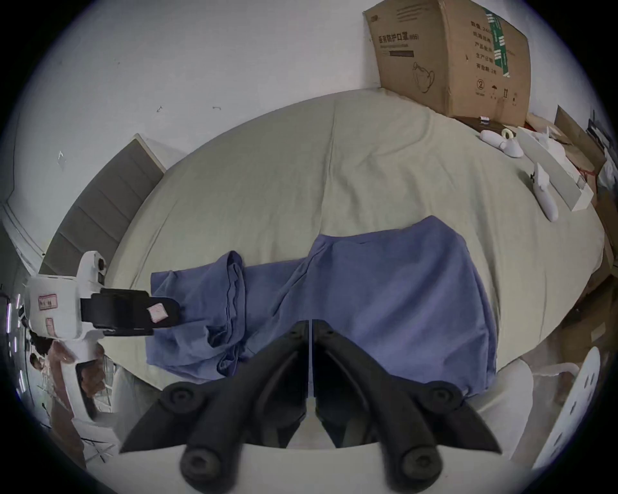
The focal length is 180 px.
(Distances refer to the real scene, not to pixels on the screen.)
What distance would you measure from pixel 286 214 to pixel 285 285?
0.425ft

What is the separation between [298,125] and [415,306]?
620mm

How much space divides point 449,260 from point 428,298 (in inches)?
1.69

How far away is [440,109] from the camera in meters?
0.391

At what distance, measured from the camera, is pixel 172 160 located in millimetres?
953

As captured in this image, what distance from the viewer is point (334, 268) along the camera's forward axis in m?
0.180

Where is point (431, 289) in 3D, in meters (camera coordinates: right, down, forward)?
(0.103, 0.036, 0.130)

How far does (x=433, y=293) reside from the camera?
5.02 inches

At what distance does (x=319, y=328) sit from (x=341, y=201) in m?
0.210

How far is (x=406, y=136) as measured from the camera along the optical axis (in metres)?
0.332

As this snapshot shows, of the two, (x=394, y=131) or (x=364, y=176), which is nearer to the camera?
(x=364, y=176)

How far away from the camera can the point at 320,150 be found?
375mm

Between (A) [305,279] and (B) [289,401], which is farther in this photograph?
(A) [305,279]

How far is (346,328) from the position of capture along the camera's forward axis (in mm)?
139

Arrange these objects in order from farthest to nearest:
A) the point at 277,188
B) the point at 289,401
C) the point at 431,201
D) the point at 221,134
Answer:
the point at 221,134 → the point at 277,188 → the point at 431,201 → the point at 289,401

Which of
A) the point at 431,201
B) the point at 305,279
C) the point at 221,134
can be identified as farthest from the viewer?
the point at 221,134

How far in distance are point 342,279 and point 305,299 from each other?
0.040 m

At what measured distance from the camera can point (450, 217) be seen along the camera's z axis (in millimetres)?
198

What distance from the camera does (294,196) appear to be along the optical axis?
11.98 inches

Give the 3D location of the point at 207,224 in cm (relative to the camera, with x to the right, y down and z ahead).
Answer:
(-21.3, -4.9, 34.4)

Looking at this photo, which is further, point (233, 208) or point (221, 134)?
point (221, 134)

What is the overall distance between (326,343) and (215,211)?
370 mm

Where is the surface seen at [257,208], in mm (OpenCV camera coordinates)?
(-94, -71, 317)
